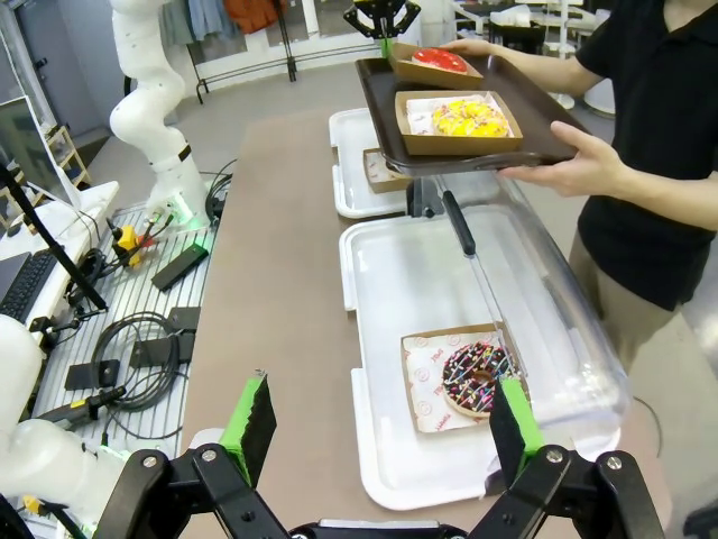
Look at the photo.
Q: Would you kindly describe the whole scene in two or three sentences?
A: A brown table holds white trays with clear covers, and a donut with colorful sprinkles sits in a cardboard box on the nearer one. On the right, a person holds a dark tray with a yellow-topped and a red-topped treat in boxes. White robot arms, cables and a computer keyboard are on the left, and clothes hang in the background.
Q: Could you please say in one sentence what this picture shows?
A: A robot gripper is positioned over a table with donuts in cardboard boxes, while a person in a black shirt holds a dark tray carrying more of them.
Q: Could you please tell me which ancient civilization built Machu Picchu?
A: The Inca
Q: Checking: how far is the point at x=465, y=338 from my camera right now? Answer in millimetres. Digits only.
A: 505
